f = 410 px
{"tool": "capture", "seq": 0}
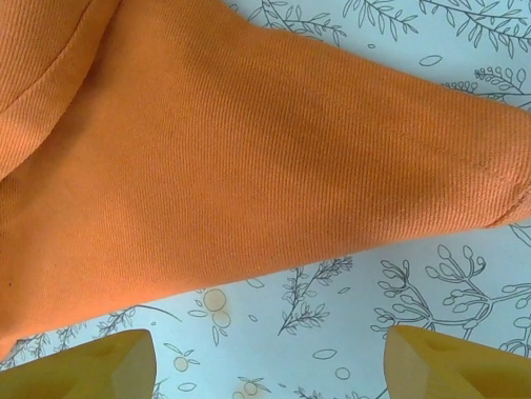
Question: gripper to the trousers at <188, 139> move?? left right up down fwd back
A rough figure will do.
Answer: 0.03 m to the left, then 0.02 m up, then 0.09 m forward

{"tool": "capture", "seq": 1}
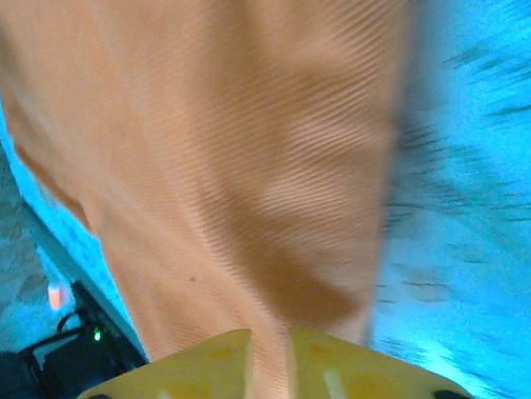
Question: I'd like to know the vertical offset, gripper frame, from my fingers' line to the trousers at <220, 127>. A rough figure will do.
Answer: 0.04 m up

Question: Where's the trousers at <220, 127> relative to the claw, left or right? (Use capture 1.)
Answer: left

